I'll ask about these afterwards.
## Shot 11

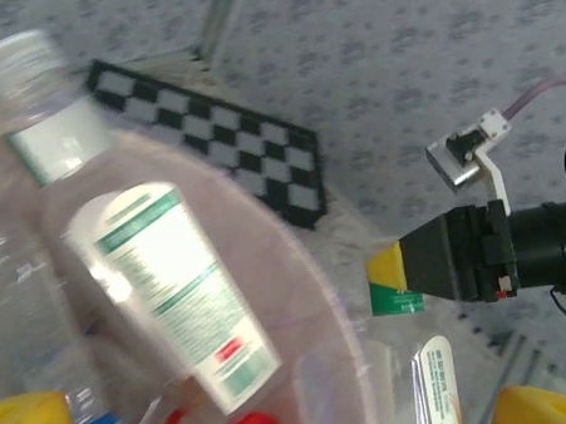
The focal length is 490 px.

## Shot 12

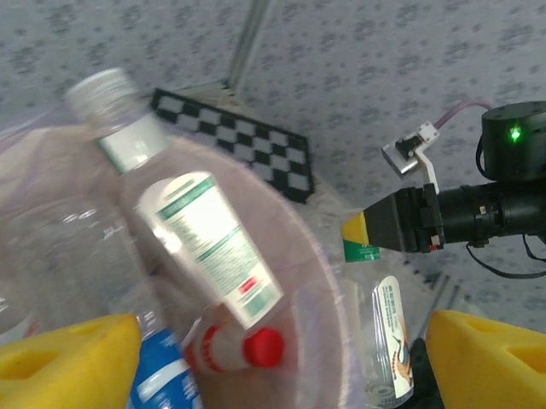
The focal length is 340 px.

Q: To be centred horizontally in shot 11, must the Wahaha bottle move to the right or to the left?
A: right
